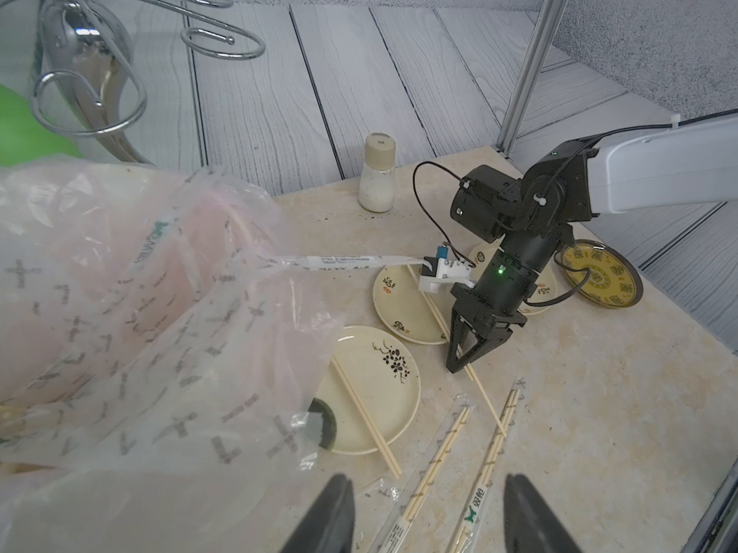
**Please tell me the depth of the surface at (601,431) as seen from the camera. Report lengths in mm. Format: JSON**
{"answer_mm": 394}

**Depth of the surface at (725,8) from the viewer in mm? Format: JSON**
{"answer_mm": 452}

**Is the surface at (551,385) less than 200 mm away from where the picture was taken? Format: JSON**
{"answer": false}

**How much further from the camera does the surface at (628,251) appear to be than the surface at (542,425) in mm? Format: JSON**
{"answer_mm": 248}

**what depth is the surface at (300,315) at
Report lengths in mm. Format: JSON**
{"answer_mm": 214}

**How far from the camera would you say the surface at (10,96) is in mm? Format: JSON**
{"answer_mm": 332}

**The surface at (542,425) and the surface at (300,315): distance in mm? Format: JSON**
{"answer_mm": 346}

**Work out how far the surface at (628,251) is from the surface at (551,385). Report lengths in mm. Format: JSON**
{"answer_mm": 405}

